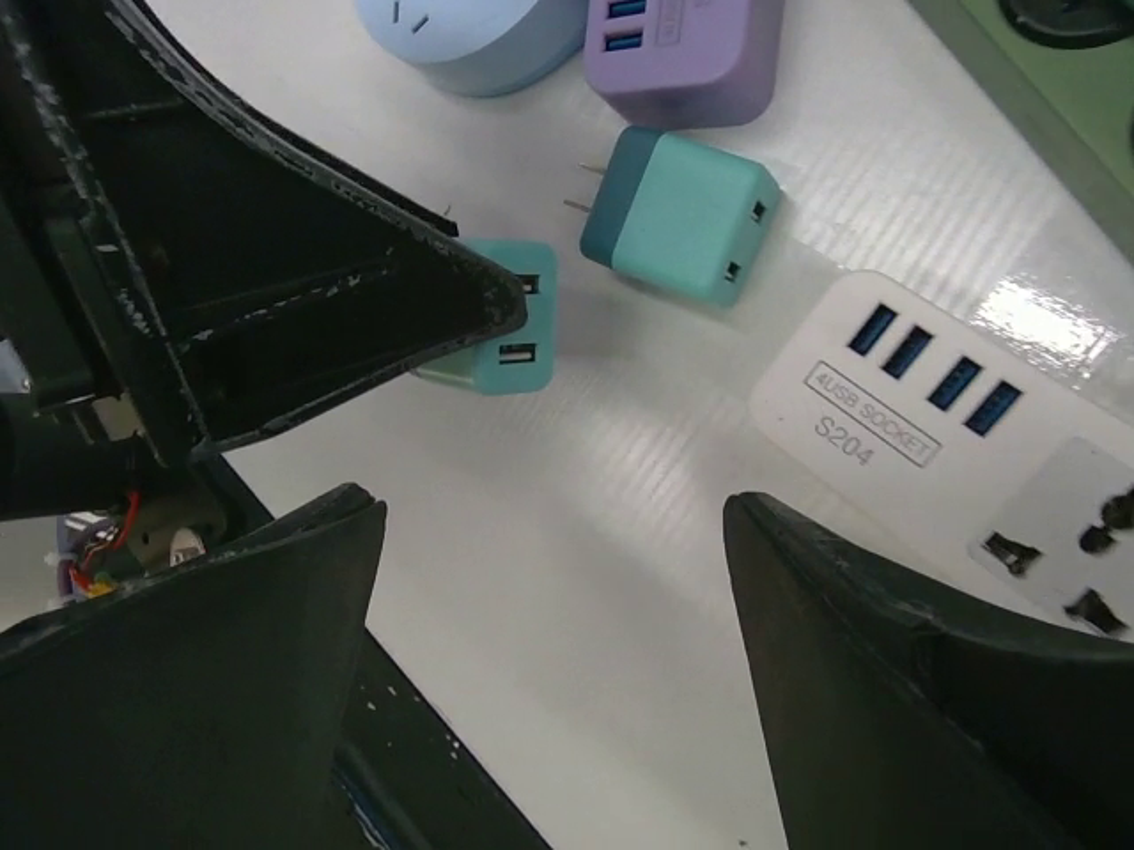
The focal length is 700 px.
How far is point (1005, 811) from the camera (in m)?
0.060
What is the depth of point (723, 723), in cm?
21.4
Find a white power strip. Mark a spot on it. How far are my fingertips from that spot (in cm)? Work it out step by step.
Where the fingertips would meet: at (550, 506), depth ≈ 14.9 cm
White power strip: at (1005, 486), depth ≈ 15.1 cm
Ahead = object depth − fingertip depth = 15.1 − 14.9 = 0.2 cm
Right of the fingertips ≈ 10.0 cm
Down from the fingertips ≈ -0.4 cm
Total distance = √(ahead² + right² + down²) = √(0.2² + 10.0² + (-0.4)²) = 10.0 cm
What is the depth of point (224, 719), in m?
0.082
